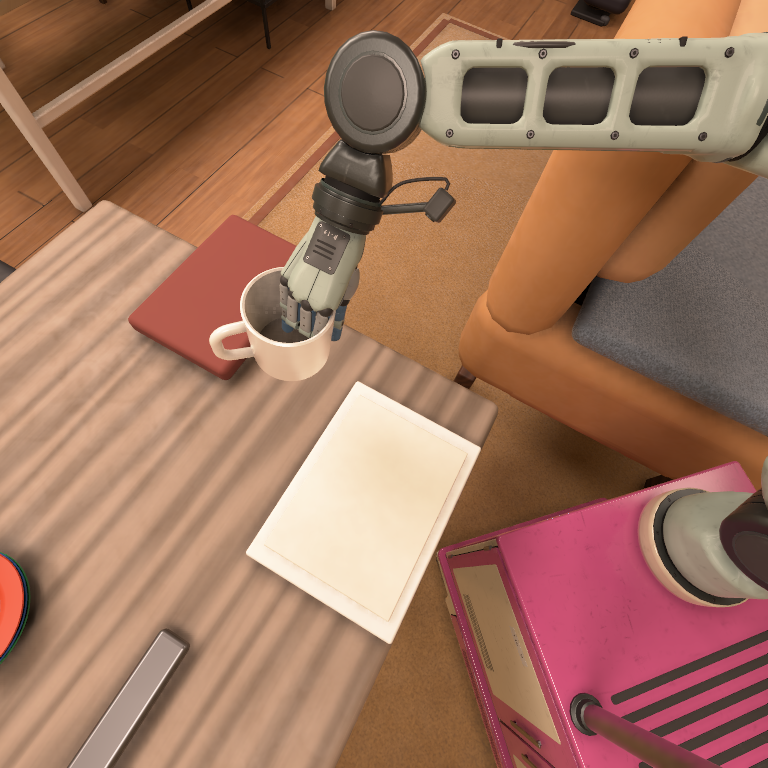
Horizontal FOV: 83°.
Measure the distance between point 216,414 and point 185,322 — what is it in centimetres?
14.8

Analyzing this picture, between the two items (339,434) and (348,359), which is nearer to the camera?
(339,434)

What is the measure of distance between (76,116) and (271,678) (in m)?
2.46

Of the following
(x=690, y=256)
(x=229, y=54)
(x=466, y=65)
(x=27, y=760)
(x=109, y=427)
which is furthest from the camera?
(x=229, y=54)

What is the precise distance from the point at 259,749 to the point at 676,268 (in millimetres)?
1128

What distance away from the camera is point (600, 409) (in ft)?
3.33

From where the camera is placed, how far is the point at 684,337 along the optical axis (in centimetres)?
87.1

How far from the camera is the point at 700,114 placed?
30.3 cm

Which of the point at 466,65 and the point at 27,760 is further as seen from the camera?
the point at 27,760

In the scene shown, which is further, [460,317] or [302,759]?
[460,317]

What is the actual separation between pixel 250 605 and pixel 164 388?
32.8cm

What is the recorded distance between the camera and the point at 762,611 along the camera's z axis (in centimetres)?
72.2

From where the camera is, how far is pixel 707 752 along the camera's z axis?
0.63 m

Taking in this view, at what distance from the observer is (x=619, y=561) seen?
2.414 feet

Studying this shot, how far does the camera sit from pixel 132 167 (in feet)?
6.03

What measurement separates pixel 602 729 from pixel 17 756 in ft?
2.27

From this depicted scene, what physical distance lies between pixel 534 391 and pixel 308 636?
2.605 feet

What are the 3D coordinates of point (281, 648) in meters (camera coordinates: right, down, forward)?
(-0.123, 0.316, 0.513)

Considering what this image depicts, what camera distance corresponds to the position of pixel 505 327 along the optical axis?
96.0 centimetres

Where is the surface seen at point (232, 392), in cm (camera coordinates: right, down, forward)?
(-22.6, 1.3, 64.1)

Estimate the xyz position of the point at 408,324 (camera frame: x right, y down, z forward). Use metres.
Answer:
(0.092, -0.223, 1.611)

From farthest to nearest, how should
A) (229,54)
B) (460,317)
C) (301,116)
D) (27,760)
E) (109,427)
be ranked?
(229,54)
(301,116)
(460,317)
(109,427)
(27,760)

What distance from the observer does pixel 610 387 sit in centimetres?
94.6
